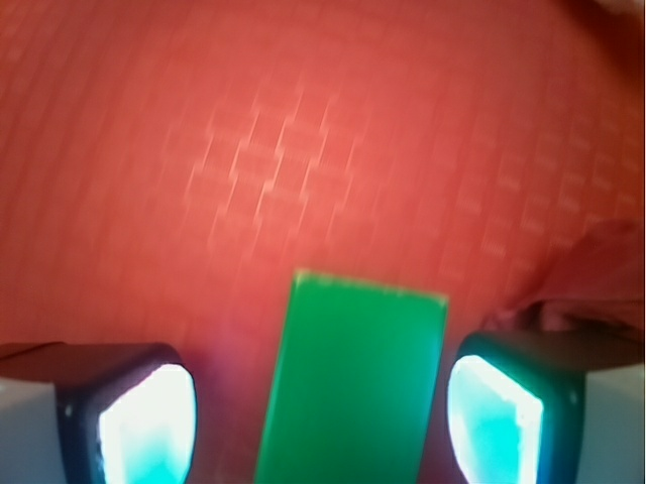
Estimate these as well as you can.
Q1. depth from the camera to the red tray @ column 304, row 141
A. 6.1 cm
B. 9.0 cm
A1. B.

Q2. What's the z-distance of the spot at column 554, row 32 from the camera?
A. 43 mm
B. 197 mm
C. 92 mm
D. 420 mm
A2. C.

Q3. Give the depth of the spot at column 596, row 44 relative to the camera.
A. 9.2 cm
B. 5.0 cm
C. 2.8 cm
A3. A.

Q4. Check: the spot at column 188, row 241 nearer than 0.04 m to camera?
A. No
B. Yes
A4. A.

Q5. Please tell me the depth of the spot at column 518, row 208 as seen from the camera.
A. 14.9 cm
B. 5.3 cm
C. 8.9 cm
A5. C.

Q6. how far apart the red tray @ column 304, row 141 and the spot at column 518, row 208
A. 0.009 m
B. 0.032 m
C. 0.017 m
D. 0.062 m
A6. D.

